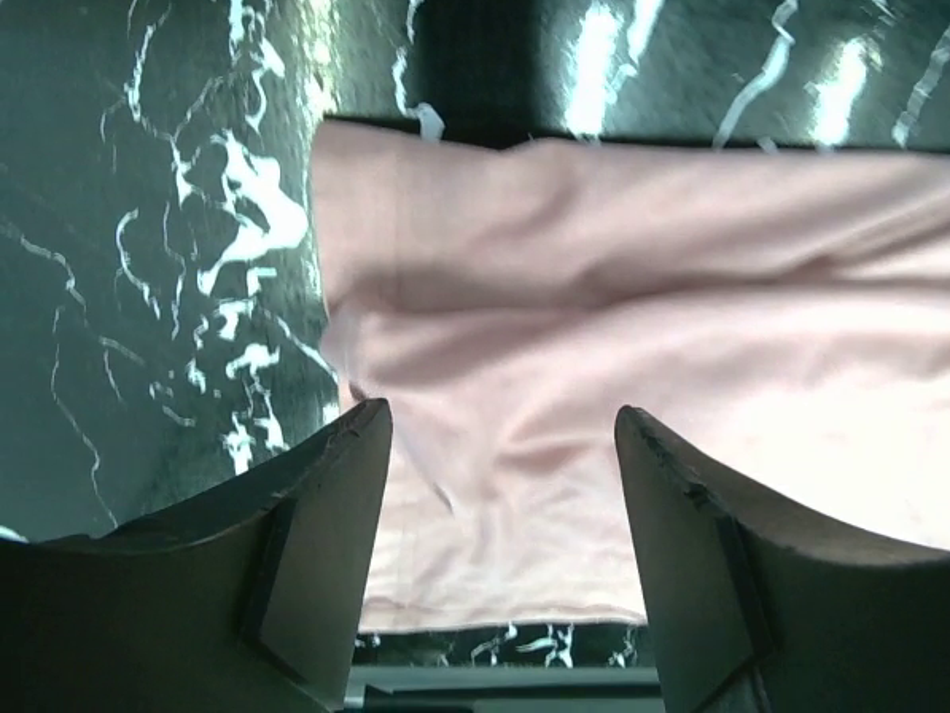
The pink fabric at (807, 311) is positioned to the gripper's right.
Only counting the approach direction, the pink fabric is forward of the fingertip plane by 69 millimetres.
